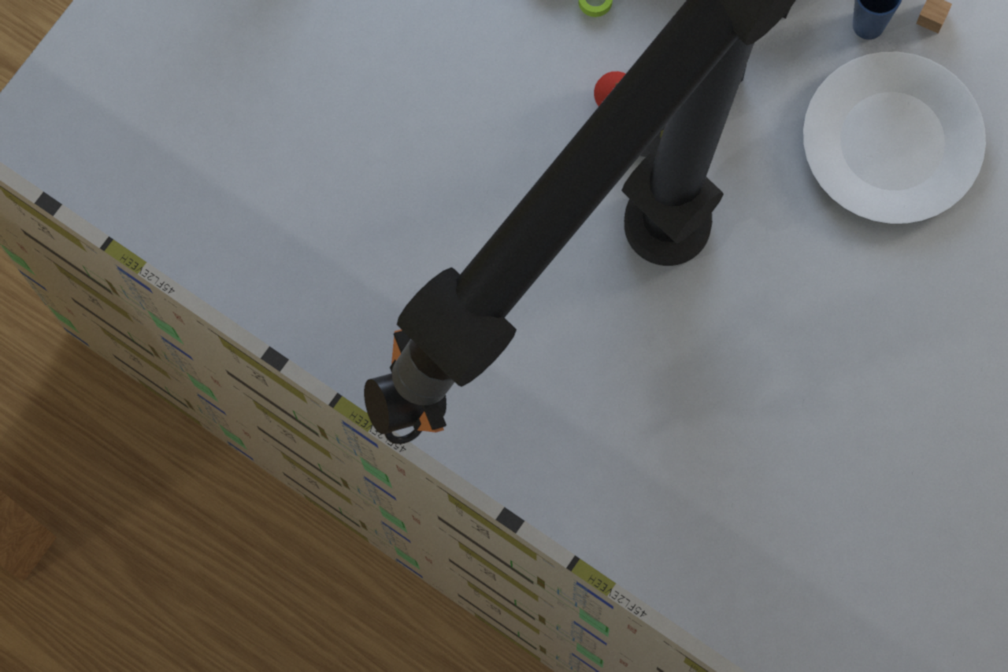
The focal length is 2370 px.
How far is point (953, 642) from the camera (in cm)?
314.6
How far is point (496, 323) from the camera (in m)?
2.647
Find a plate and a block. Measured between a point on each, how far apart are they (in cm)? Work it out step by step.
Plate: at (894, 137), depth: about 332.2 cm
Block: at (934, 14), depth: about 333.4 cm
Offset in the image plane: about 18.4 cm
Depth offset = 333.4 - 332.2 = 1.2 cm
Straight-line distance = sqrt(offset in the image plane^2 + depth offset^2) = sqrt(18.4^2 + 1.2^2) = 18.4 cm
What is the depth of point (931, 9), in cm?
333.6
